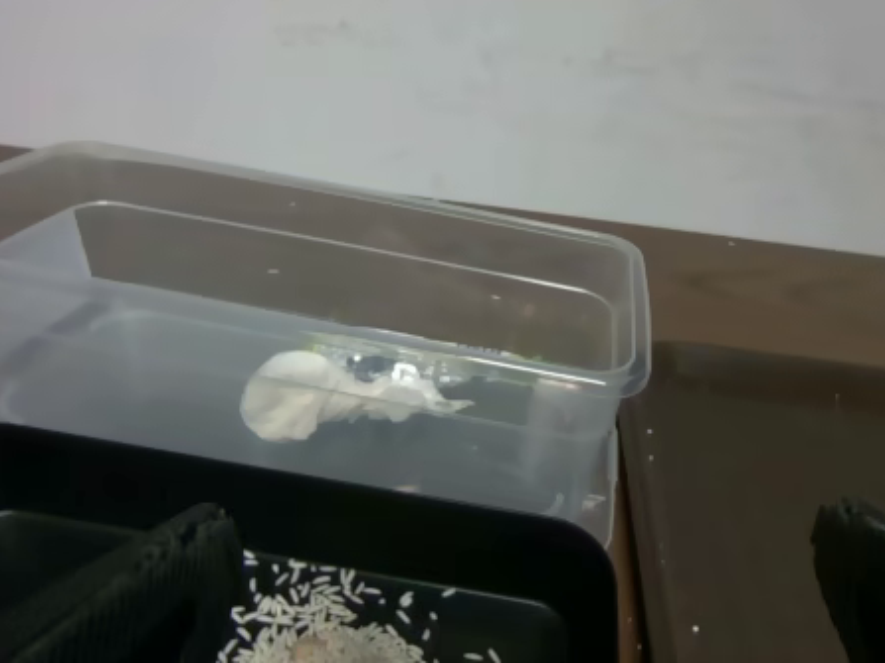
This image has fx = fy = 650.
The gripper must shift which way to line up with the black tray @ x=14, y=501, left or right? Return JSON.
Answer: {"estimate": "left"}
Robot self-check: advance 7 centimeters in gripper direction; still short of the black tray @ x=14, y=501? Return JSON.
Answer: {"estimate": true}
